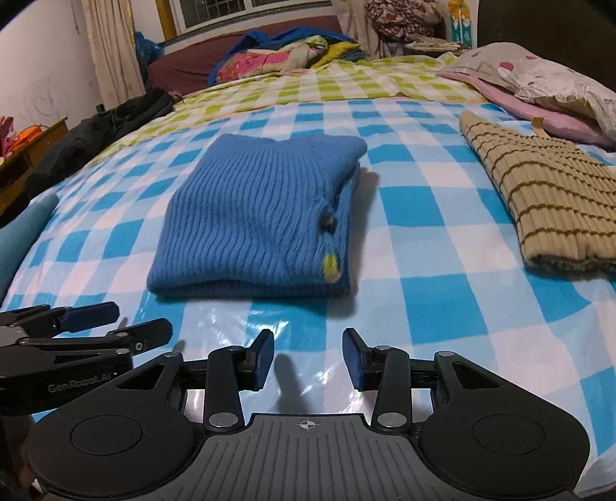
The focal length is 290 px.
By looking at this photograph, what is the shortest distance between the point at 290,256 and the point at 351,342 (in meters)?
0.08

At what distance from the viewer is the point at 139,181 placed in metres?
0.42

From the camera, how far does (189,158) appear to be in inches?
17.57

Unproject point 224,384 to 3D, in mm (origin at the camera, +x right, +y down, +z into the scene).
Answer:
(-23, 32, 71)

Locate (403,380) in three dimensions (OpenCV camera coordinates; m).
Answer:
(0.026, 0.032, 0.072)

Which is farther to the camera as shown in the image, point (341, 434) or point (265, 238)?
point (265, 238)

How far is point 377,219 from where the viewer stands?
0.25m

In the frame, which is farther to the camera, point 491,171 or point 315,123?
point 315,123

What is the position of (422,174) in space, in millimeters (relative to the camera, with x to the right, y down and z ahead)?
(126, -101, 288)

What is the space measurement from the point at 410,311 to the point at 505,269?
9.6 cm

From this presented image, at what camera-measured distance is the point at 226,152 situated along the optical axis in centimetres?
29.0

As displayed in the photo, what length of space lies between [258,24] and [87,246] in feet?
7.39

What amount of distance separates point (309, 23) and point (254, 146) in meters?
2.04

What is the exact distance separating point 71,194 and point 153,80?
2.03 m

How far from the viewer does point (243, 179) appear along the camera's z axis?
0.23 metres

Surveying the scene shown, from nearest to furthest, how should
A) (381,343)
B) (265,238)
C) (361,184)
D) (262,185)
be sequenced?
(381,343)
(265,238)
(262,185)
(361,184)

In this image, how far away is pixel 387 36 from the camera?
56.89 inches

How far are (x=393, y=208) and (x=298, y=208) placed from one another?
10.2 centimetres

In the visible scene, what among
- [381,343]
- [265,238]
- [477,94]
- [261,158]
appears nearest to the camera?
[381,343]

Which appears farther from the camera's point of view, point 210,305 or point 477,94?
point 477,94

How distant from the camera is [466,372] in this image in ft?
0.24

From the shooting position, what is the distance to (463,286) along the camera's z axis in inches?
7.50

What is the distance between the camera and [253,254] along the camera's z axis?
0.653 feet
